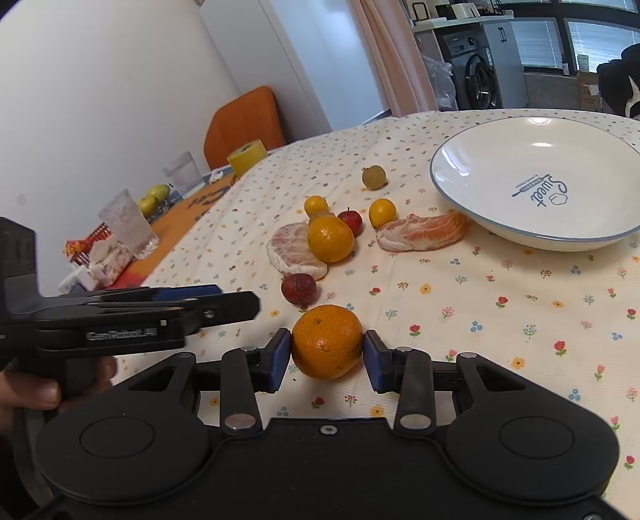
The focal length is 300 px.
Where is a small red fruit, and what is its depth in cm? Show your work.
Location: (354, 219)
Opposite edges: (345, 211), (361, 231)
Size in pixels = √((361 − 345)² + (231 − 211)²) = 26 px
True size ≈ 2.4 cm
Depth = focal length × true size / size in pixels = 300 × 2.4 / 26 = 27.7 cm
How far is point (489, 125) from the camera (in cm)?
25.6
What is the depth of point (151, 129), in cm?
103.7
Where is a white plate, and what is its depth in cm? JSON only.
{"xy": [545, 183], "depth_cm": 20.7}
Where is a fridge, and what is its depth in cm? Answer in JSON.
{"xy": [305, 49], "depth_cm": 81.6}
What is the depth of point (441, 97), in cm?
121.8
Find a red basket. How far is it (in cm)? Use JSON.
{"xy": [101, 233], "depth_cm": 55.9}
